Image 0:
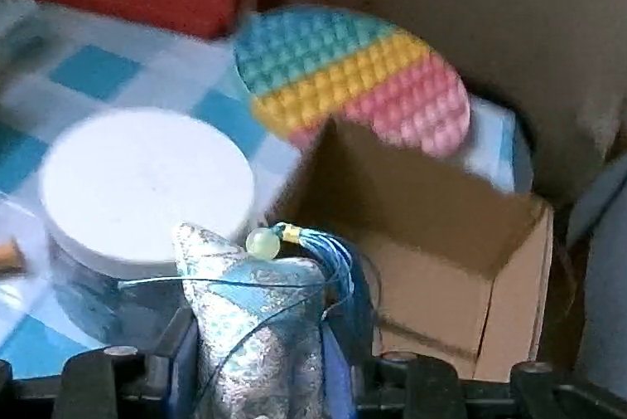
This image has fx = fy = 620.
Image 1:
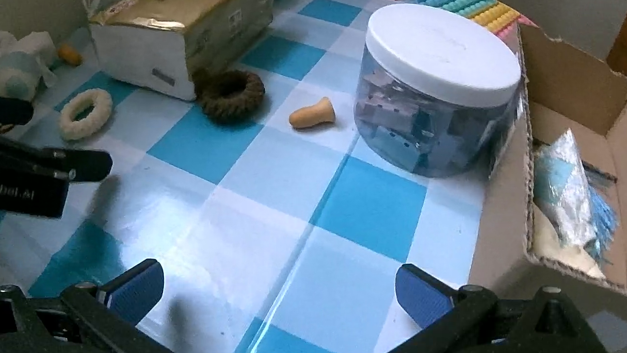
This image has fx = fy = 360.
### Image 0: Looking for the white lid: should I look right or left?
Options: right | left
left

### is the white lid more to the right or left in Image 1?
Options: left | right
right

